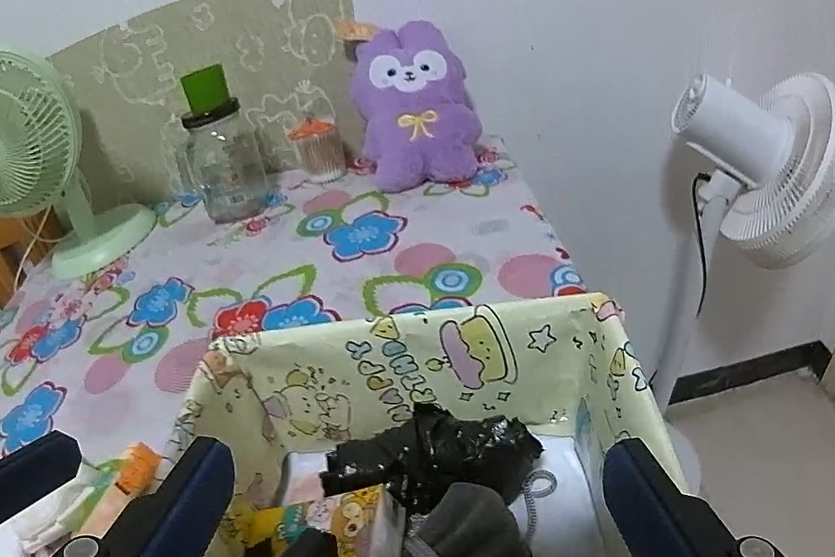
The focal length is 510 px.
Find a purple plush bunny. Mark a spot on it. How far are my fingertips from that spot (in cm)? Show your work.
Where the fingertips would meet: pixel (421, 446), depth ~ 12.9 cm
Purple plush bunny: pixel (422, 132), depth ~ 54.5 cm
Forward = object depth - fingertip depth = 54.5 - 12.9 = 41.6 cm
Right of the fingertips ~ 0.5 cm
Down from the fingertips ~ -22.9 cm
Total distance = sqrt(forward**2 + right**2 + down**2) = sqrt(41.6**2 + 0.5**2 + (-22.9)**2) = 47.5 cm
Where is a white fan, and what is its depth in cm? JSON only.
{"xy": [786, 154], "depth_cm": 50.6}
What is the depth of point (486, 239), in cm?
46.6
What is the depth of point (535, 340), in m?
0.23
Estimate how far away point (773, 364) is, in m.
1.10
